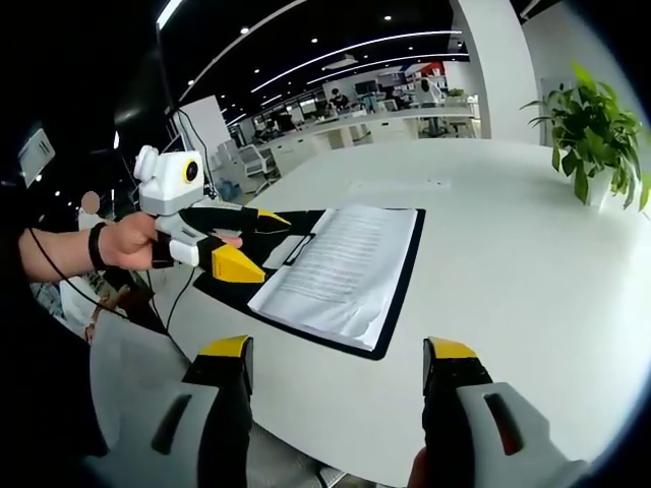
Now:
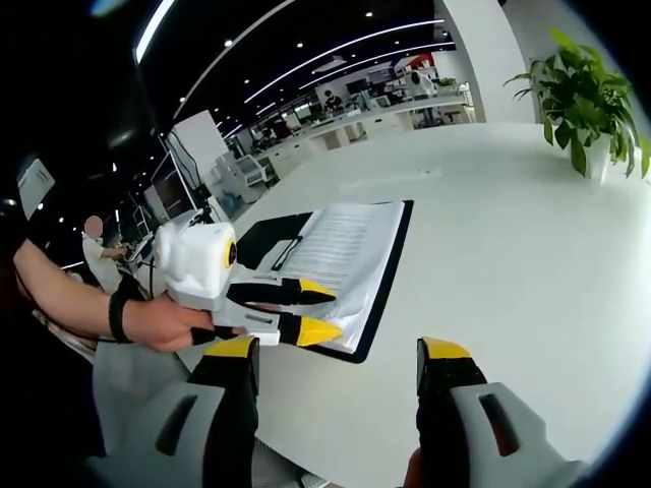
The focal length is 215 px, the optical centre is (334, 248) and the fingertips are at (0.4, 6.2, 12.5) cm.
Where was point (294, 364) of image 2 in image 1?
[310, 358]
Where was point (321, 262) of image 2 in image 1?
[337, 260]
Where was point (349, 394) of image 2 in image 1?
[367, 389]
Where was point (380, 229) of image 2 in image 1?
[395, 234]
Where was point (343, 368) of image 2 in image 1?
[361, 364]
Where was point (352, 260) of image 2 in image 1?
[368, 261]
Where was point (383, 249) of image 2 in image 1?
[399, 254]
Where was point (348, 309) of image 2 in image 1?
[366, 309]
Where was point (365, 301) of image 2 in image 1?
[383, 302]
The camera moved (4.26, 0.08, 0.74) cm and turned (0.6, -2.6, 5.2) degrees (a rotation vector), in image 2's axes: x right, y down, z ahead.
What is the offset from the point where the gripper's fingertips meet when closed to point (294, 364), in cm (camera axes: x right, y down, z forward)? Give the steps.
Match in image 1: (310, 358)
Lens distortion: too large to triangulate
Estimated depth ≈ 22.6 cm
Right of the camera ≈ -4.7 cm
Down from the camera ≈ 13.8 cm
Offset = (right, down, depth) - fingertips = (-4.7, 13.8, 22.6) - (0.4, 6.2, 12.5) = (-5.1, 7.6, 10.1) cm
Would closing now pinch that exact spot? no
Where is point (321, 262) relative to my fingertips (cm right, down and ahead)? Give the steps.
Match in image 1: (337, 260)
Lens distortion: small
With the camera's turn undone = (337, 260) rotated by (-0.6, 2.6, -5.2) degrees = (348, 262)
Disparity in x = 348 - 321 = 27 px
Pixels from centre = 348 - 334 = 14 px
Depth = (focal length · move right - pixels from centre · move ahead) / disparity = (215 · 4.26 - 14 · 0.74) / 27 = (915.9 - 10.36) / 27 = 905.54 / 27 = 33.5 cm
Right of the camera = (x - centre x) · depth / focal length = (321 - 334) · 33.5 / 215 = -2.0 cm
Down from the camera = (y - centre y) · depth / focal length = (262 - 248) · 33.5 / 215 = 2.2 cm
Offset = (right, down, depth) - fingertips = (-2.0, 2.2, 33.5) - (0.4, 6.2, 12.5) = (-2.4, -4.0, 21.0) cm
Would closing now pinch that exact spot? no
